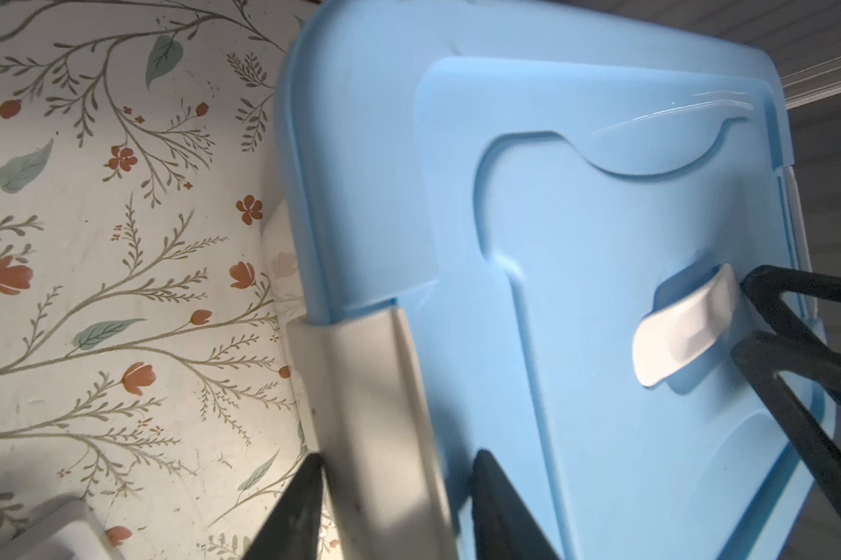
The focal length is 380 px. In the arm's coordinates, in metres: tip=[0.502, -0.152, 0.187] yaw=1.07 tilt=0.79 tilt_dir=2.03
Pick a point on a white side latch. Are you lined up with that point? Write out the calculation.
White side latch: pixel (370, 388)
Where the gripper would land if lowered vertically: (393, 476)
Error right in the image ≈ -0.015 m
Error up in the image ≈ 0.023 m
Image right, in the arm's axes = (cos(yaw), sin(yaw)) = (cos(1.07), sin(1.07)) = (0.480, 0.877)
Image up, in the arm's axes = (-sin(yaw), cos(yaw)) = (-0.877, 0.480)
Move = error right * image right + error up * image up = -0.015 * (0.480, 0.877) + 0.023 * (-0.877, 0.480) = (-0.027, -0.002) m
Goal = tip + move = (0.502, -0.152) + (-0.027, -0.002) = (0.475, -0.154) m
Length of the move = sqrt((-0.027)^2 + (-0.002)^2) = 0.027 m
Lined up (within 0.02 m)? 0.027 >= 0.02, so no
